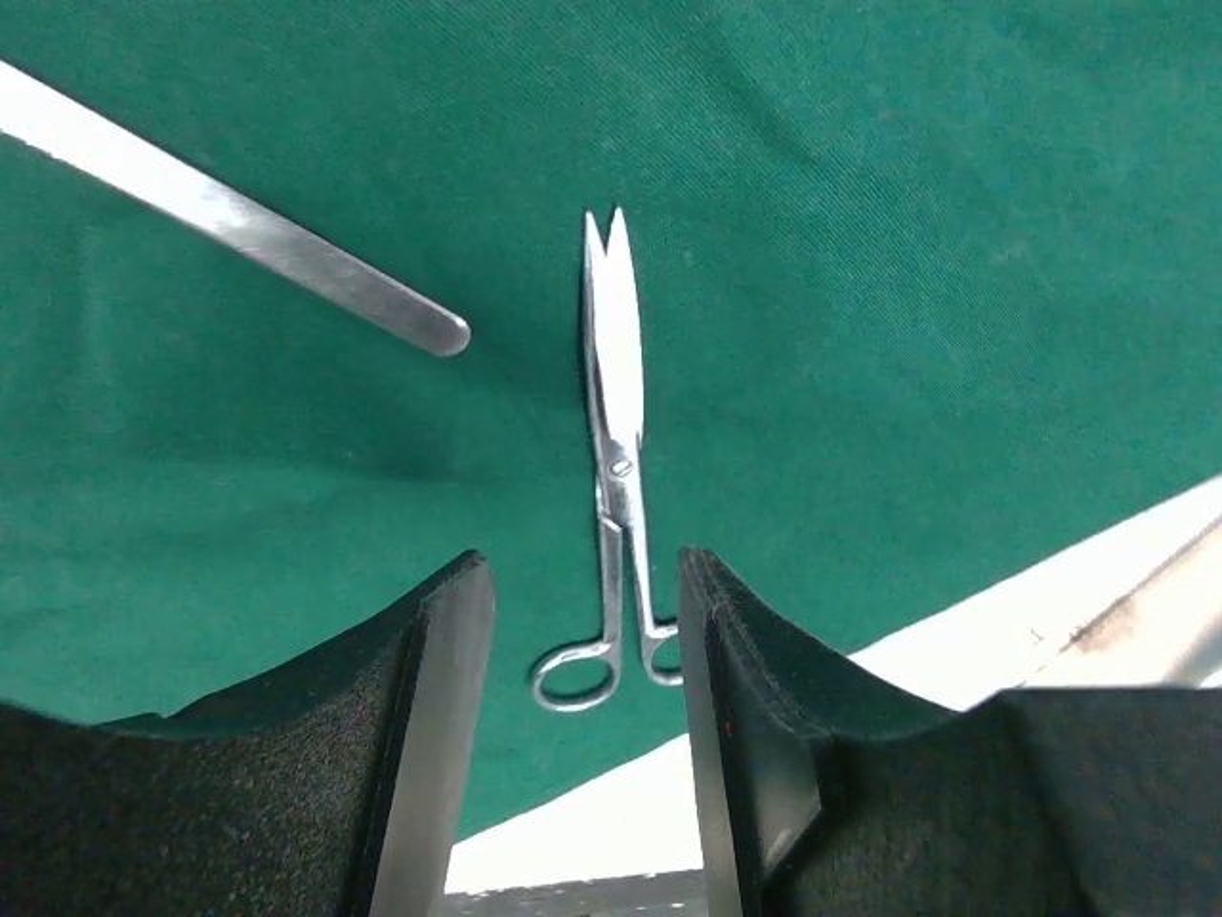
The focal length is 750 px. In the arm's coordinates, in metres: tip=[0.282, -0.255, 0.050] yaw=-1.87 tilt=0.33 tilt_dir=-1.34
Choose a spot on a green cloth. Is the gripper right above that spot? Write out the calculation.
Green cloth: pixel (923, 220)
Where the gripper would land: (548, 467)
Error right in the picture ≈ 0.085 m
Error up in the picture ≈ 0.048 m
Picture right, in the arm's axes = (cos(yaw), sin(yaw)) = (cos(-1.87), sin(-1.87)) = (-0.295, -0.956)
Picture up, in the arm's axes = (-sin(yaw), cos(yaw)) = (0.956, -0.295)
Move = error right * picture right + error up * picture up = 0.085 * (-0.295, -0.956) + 0.048 * (0.956, -0.295) = (0.021, -0.095) m
Goal = tip + move = (0.282, -0.255) + (0.021, -0.095) = (0.303, -0.350) m
Distance to move = sqrt(0.021^2 + (-0.095)^2) = 0.097 m
Lined up (within 0.02 m)? 0.097 >= 0.02, so no
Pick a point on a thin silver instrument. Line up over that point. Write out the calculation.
Thin silver instrument: pixel (44, 119)
Where the gripper would land: (548, 467)
Error right in the picture ≈ -0.067 m
Error up in the picture ≈ 0.081 m
Picture right, in the arm's axes = (cos(yaw), sin(yaw)) = (cos(-1.87), sin(-1.87)) = (-0.295, -0.956)
Picture up, in the arm's axes = (-sin(yaw), cos(yaw)) = (0.956, -0.295)
Move = error right * picture right + error up * picture up = -0.067 * (-0.295, -0.956) + 0.081 * (0.956, -0.295) = (0.097, 0.040) m
Goal = tip + move = (0.282, -0.255) + (0.097, 0.040) = (0.379, -0.215) m
Distance to move = sqrt(0.097^2 + 0.040^2) = 0.105 m
Lined up already (within 0.02 m)? 0.105 >= 0.02, so no
